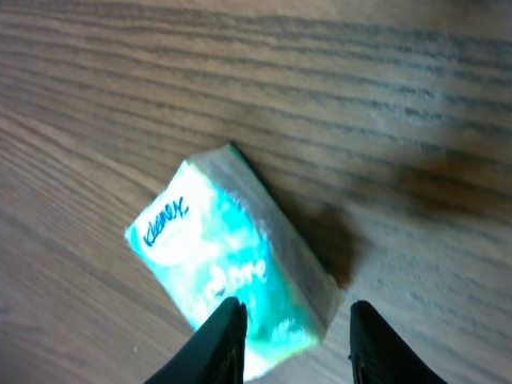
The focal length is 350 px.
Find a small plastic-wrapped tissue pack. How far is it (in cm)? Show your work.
Position in the image: (213, 238)
Endpoints: (171, 181), (297, 351)
Size in the image = sqrt((297 - 171)**2 + (351 - 181)**2) = 212 px
True size ~ 6.7 cm
Depth = focal length * true size / size in the image = 350 * 6.7 / 212 = 11.1 cm
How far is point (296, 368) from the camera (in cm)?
15.8
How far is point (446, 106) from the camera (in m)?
0.099
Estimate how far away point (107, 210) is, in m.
0.176
